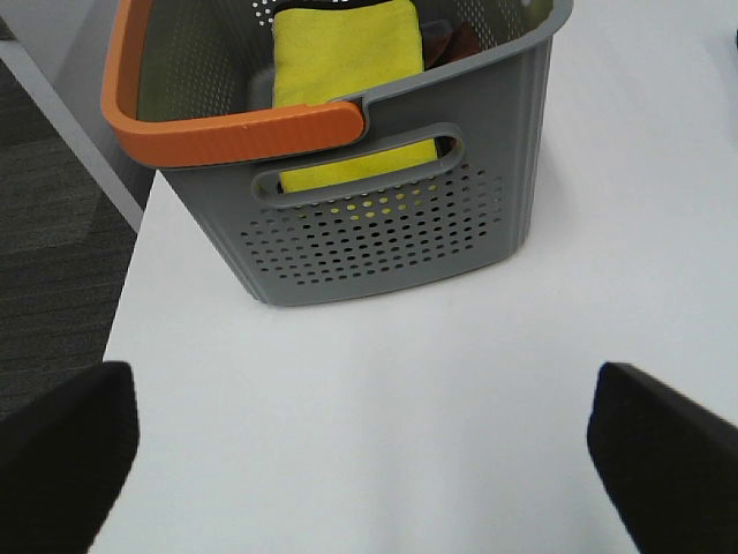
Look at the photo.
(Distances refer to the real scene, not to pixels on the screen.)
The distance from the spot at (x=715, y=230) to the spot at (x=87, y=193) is 1821 millimetres.
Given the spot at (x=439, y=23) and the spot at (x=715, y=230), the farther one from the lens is the spot at (x=439, y=23).
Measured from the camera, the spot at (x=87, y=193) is 1819 millimetres away.
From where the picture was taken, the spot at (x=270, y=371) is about 419 millimetres away.
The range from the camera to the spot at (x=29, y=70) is 657 millimetres.
